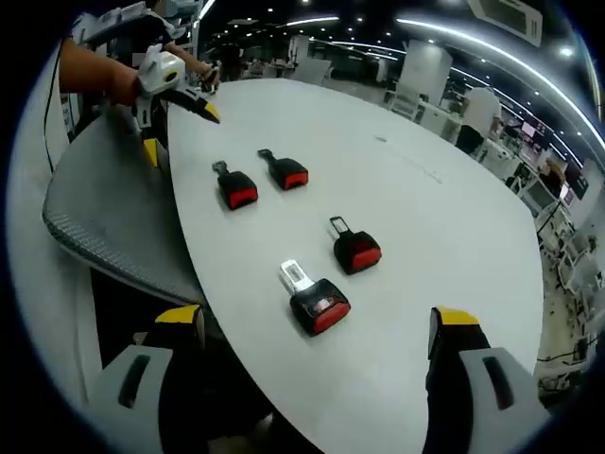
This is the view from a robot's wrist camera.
From where this photo was taken, how far away is pixel <276, 387>?
=> 14.2 cm
From where this photo was taken, how far away is pixel <242, 102>?
=> 70.0 cm
From where this photo was taken, how far away is pixel <354, 125>?
=> 64.3 cm
From where this photo was taken, how far away is pixel <267, 125>?
=> 52.5 cm
From where this photo was taken, how far away is pixel <372, 285>?
=> 24.0 cm
